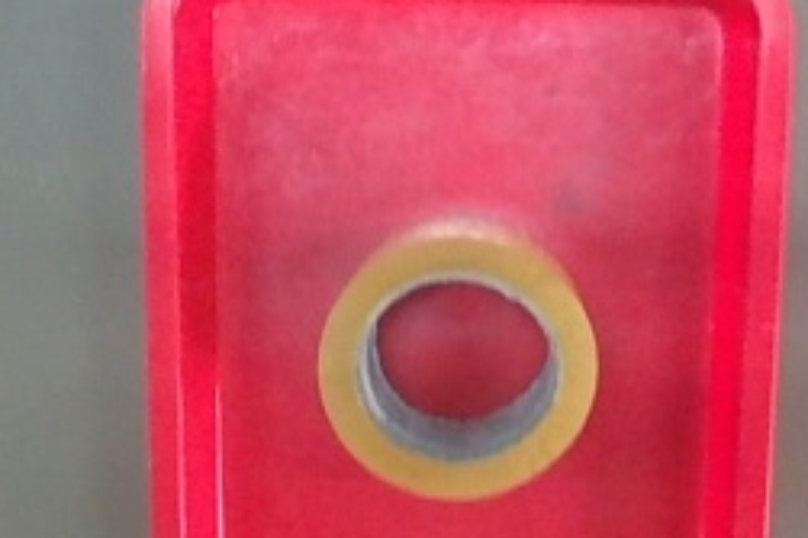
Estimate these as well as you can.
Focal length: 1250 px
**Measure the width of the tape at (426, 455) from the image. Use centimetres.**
11.3 centimetres

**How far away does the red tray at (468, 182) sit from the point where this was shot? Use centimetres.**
54.4 centimetres

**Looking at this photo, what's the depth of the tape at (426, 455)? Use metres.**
0.513 metres

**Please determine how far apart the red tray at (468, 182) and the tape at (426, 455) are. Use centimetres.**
11.9 centimetres

